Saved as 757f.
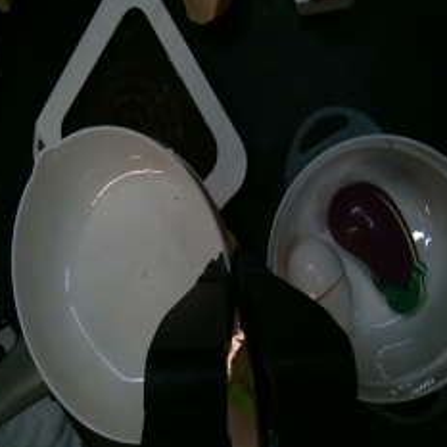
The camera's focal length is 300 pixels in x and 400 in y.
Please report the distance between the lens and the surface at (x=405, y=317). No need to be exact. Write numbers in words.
One hundred ninety-four millimetres.
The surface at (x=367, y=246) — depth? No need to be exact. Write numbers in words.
One hundred eighty-six millimetres.
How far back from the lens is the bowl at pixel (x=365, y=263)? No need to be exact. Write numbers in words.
One hundred ninety-two millimetres.
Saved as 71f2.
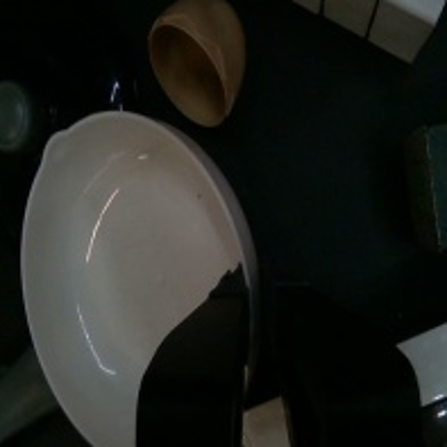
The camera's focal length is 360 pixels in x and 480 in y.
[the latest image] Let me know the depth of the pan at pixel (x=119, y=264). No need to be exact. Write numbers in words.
One hundred sixty millimetres.
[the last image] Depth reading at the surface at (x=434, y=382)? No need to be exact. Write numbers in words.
One hundred thirty-three millimetres.
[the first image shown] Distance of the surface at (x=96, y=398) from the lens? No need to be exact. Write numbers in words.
One hundred fifty-four millimetres.
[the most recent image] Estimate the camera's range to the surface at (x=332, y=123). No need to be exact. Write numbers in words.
One hundred sixty-four millimetres.
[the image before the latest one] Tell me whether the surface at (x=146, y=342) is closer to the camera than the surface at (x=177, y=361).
No.
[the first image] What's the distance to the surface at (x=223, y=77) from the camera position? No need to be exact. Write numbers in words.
Two hundred twenty-six millimetres.
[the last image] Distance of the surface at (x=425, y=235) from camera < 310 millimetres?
Yes.
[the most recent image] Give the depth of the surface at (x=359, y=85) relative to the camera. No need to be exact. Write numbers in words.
One hundred sixty-two millimetres.
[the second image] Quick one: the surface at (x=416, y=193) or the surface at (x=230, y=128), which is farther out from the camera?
The surface at (x=230, y=128).
